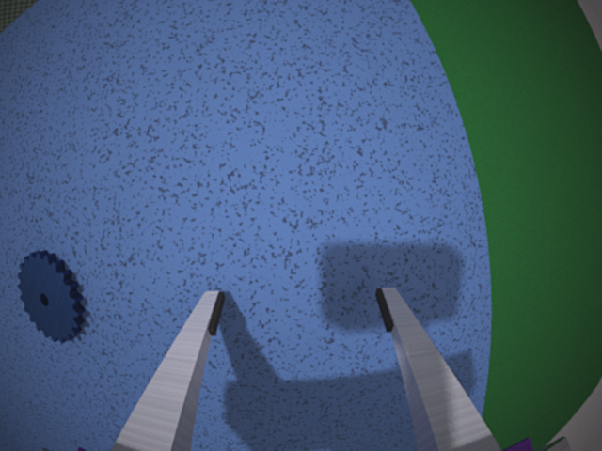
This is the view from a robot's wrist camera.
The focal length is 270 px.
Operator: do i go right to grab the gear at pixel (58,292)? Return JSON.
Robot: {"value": false}
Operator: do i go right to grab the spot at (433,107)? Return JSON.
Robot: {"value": true}
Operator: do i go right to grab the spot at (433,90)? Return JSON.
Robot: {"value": true}
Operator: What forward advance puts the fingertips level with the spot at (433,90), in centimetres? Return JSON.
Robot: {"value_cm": 5.6}
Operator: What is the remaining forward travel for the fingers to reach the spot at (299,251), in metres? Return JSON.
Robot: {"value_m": 0.014}
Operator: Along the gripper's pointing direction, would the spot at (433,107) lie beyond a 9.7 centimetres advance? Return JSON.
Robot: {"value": false}
